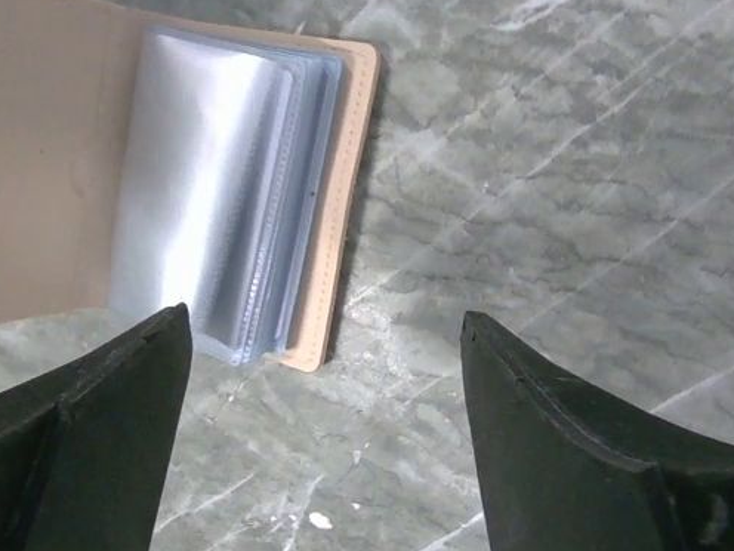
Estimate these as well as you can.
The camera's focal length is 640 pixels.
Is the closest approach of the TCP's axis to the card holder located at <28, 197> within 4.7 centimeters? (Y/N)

N.

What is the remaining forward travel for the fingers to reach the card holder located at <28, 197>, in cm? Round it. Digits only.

5

